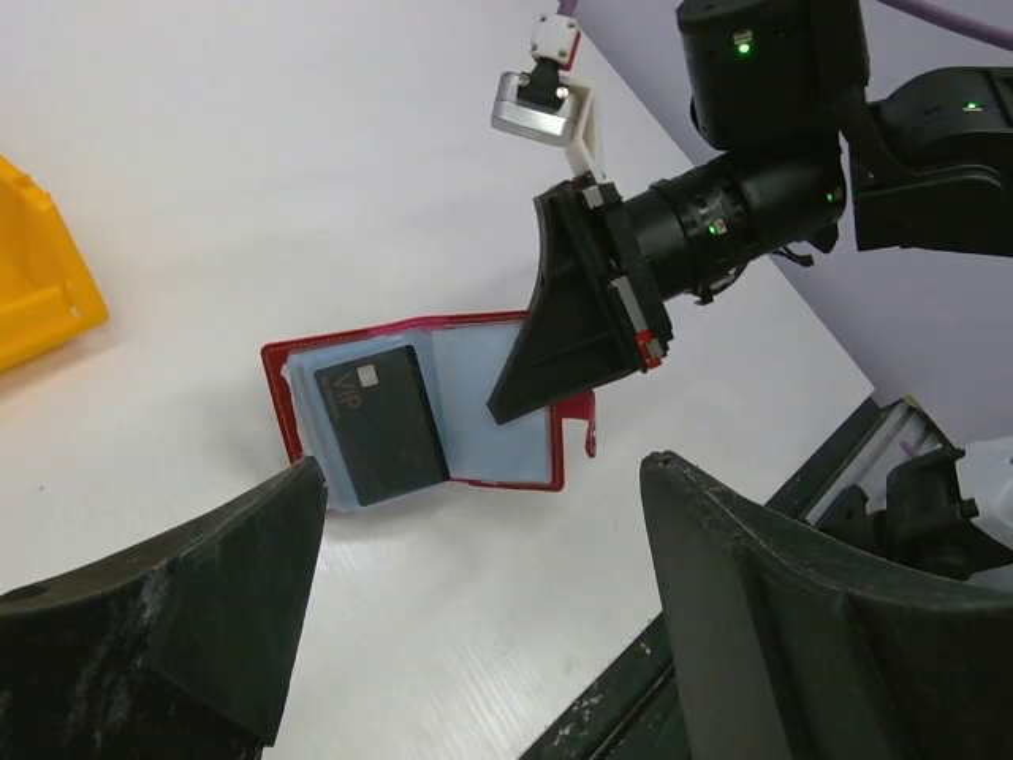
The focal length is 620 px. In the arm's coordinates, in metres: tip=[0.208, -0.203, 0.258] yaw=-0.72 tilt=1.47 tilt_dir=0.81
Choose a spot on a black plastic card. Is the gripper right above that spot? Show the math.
Black plastic card: at (380, 425)
Where the gripper would land: (299, 647)
Error right in the picture ≈ 0.010 m
Error up in the picture ≈ 0.102 m
Picture right, in the arm's axes = (cos(yaw), sin(yaw)) = (cos(-0.72), sin(-0.72)) = (0.752, -0.659)
Picture up, in the arm's axes = (-sin(yaw), cos(yaw)) = (0.659, 0.752)
Move = error right × picture right + error up × picture up = 0.010 × (0.752, -0.659) + 0.102 × (0.659, 0.752) = (0.075, 0.070) m
Goal = tip + move = (0.208, -0.203) + (0.075, 0.070) = (0.283, -0.133) m
Length of the move = √(0.075² + 0.070²) = 0.103 m
Lined up (within 0.02 m)? 0.103 ≥ 0.02, so no
